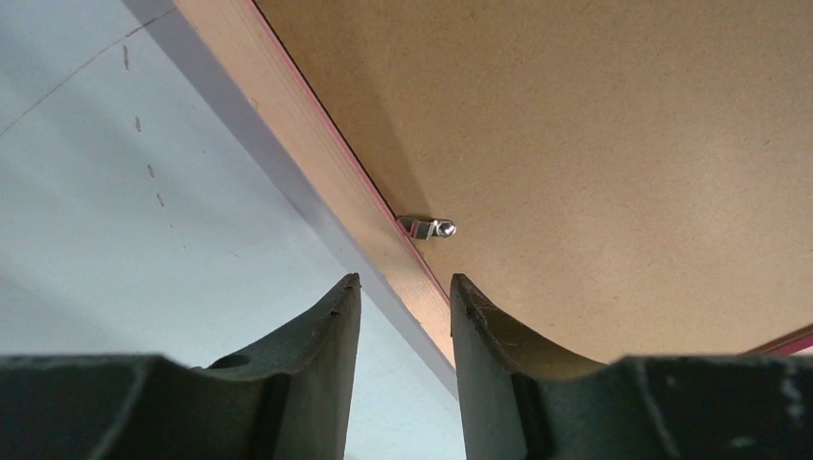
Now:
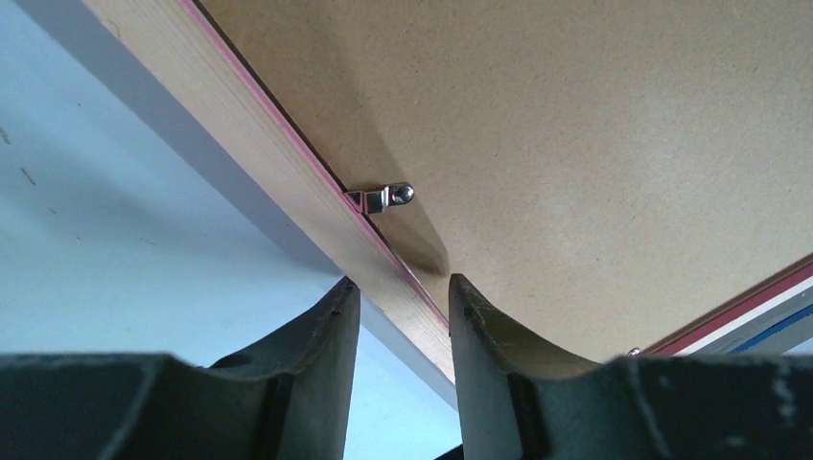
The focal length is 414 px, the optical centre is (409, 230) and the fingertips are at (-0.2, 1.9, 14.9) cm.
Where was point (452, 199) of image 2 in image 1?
[486, 237]
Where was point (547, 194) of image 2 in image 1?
[569, 237]
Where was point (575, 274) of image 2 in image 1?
[593, 309]
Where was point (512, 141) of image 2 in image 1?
[540, 192]
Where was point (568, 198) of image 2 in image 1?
[588, 243]
